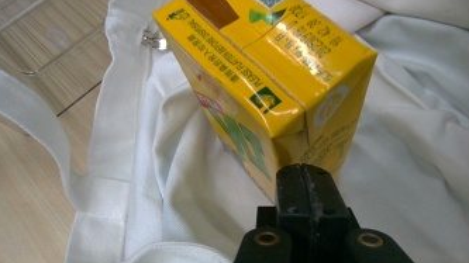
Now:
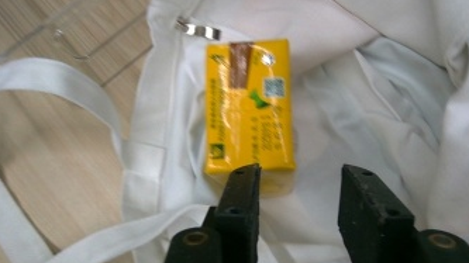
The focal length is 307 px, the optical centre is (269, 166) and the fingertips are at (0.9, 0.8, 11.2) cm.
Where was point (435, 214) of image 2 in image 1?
out of view
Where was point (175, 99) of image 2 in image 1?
[141, 118]
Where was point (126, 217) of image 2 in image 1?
out of view
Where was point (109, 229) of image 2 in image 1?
out of view
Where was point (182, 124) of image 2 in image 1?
[147, 144]
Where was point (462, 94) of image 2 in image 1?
out of view
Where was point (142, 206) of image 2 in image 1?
[98, 257]
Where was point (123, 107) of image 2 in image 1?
[86, 138]
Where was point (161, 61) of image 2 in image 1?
[125, 78]
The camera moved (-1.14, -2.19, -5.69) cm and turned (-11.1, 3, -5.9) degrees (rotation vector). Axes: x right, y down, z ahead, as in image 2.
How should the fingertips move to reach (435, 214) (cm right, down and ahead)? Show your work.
Same point in image 1: out of view, so can't triangulate
Depth by eye: about 16.3 cm
Right of the camera = (x - centre x) * depth / focal length = (435 - 269) * 16.3 / 307 = 8.8 cm
Down from the camera = (y - centre y) * depth / focal length = (214 - 166) * 16.3 / 307 = 2.5 cm
Offset = (right, down, depth) - fingertips = (8.8, 2.5, 16.3) - (0.9, 0.8, 11.2) = (7.9, 1.7, 5.1) cm
Between the fingers? no
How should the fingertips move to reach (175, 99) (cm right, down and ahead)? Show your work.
Same point in image 1: (141, 118)
Lens distortion: small
Without the rotation = (141, 118) rotated by (11.1, -3, 5.9) degrees = (123, 37)
Shift in y = 37 - 99 = -62 px
Pixels from centre = 37 - 166 = -129 px
Depth = (focal length * move down - pixels from centre * move ahead) / shift = (307 * (-2.19) - (-129) * (-5.69)) / (-62) = (-672.33 - 734.01) / (-62) = -1406.34 / (-62) = 22.7 cm
Right of the camera = (x - centre x) * depth / focal length = (175 - 269) * 22.7 / 307 = -7.0 cm
Down from the camera = (y - centre y) * depth / focal length = (99 - 166) * 22.7 / 307 = -5.0 cm
Offset = (right, down, depth) - fingertips = (-7.0, -5.0, 22.7) - (0.9, 0.8, 11.2) = (-7.9, -5.8, 11.5) cm
Between the fingers? no
